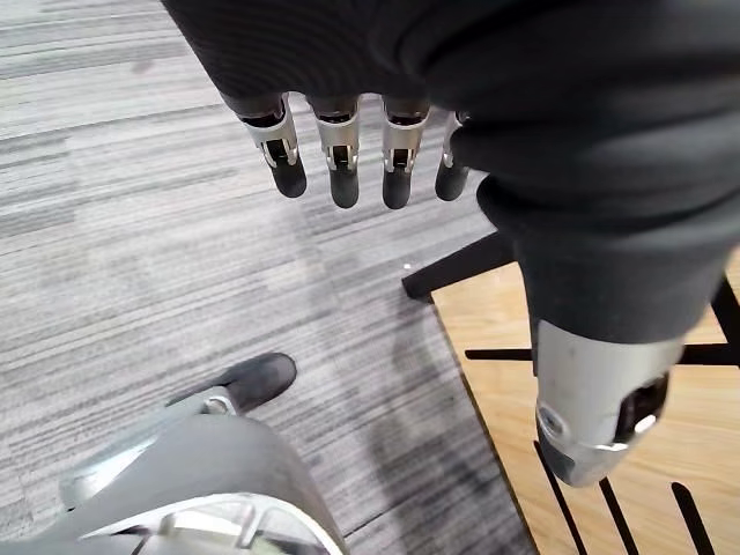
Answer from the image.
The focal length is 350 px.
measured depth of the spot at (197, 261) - 56.6 centimetres
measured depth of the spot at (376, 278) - 63.7 centimetres
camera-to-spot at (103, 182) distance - 55.9 centimetres
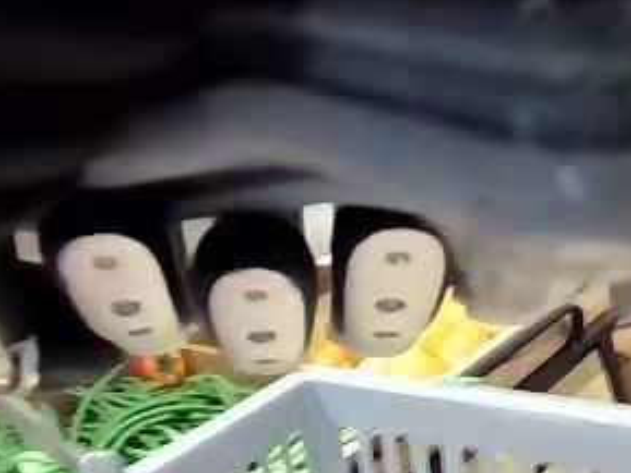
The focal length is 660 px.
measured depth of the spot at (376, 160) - 6.8 centimetres
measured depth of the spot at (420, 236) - 8.2 centimetres
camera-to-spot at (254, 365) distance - 10.1 centimetres
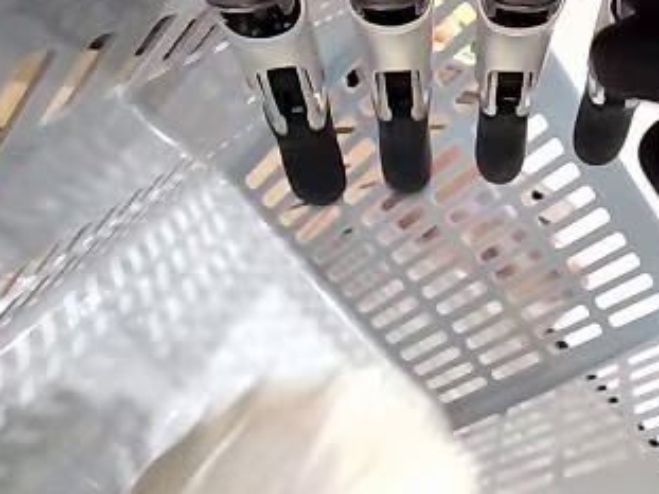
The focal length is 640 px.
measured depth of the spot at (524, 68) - 16.6 centimetres
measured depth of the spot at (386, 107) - 18.6 centimetres
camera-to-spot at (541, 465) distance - 32.9 centimetres
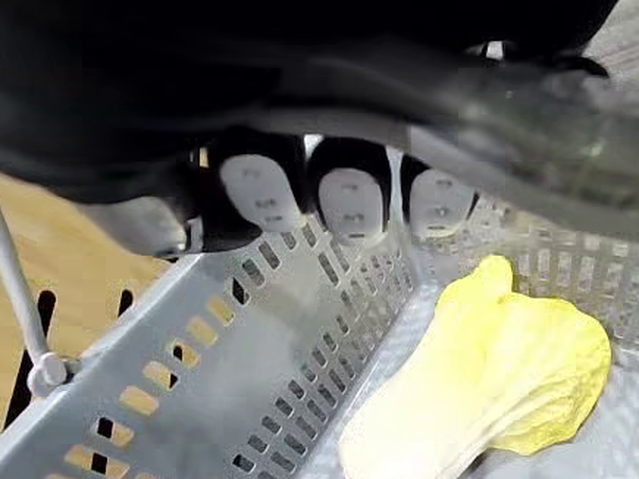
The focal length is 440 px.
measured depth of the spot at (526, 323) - 27.5 centimetres
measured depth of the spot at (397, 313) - 37.5 centimetres
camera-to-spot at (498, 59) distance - 6.1 centimetres
